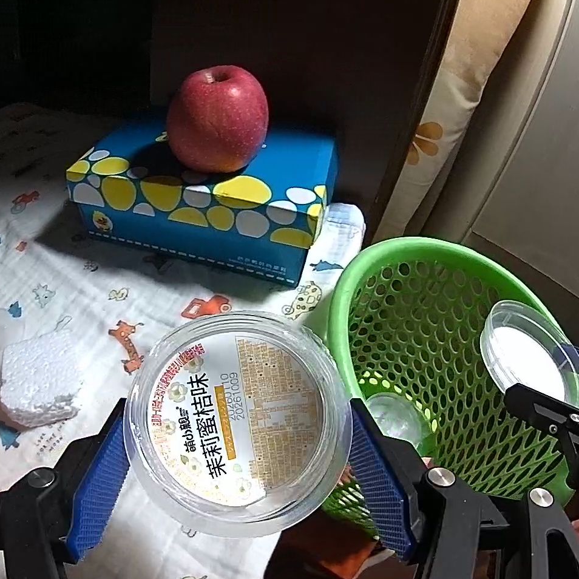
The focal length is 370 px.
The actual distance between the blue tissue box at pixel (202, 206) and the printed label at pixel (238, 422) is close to 20cm.
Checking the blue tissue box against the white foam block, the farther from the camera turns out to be the blue tissue box.
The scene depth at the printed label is 11cm.
